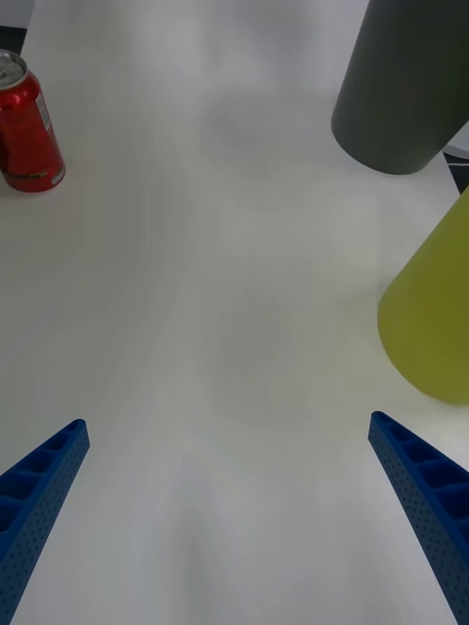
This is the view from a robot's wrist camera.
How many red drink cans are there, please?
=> One
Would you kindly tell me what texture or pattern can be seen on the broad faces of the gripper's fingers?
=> A fine dotted or mesh-like texture
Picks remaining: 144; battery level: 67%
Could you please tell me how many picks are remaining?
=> 144 picks
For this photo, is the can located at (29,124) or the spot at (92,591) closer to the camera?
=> The spot at (92,591)
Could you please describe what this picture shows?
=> A white surface is seen from above between two blue gripper fingers, with a red can at the upper left and a dark gray and a yellow-green cylindrical object on the right.
